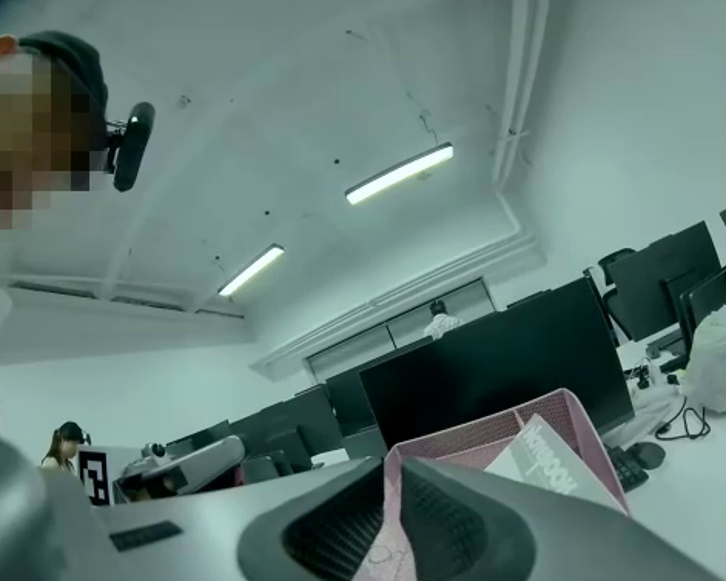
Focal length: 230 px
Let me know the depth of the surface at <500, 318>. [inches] It's roughly 15.6 inches from the lens.
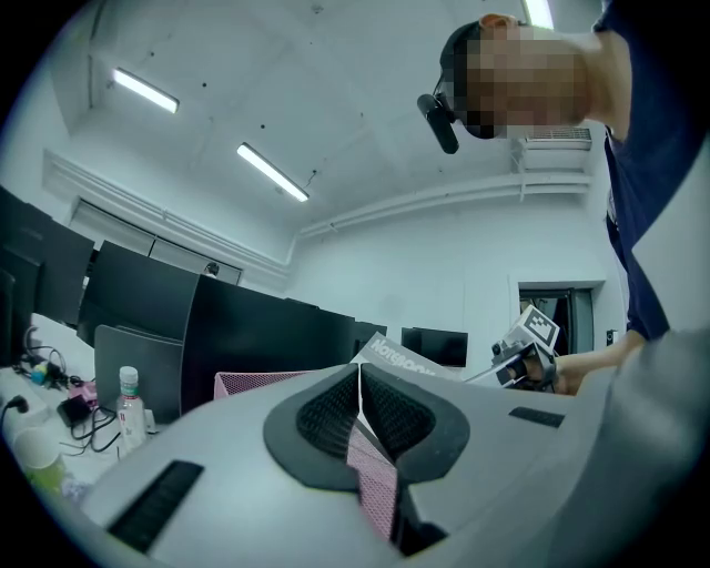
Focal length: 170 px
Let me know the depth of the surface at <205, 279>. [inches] It's roughly 10.4 inches from the lens.
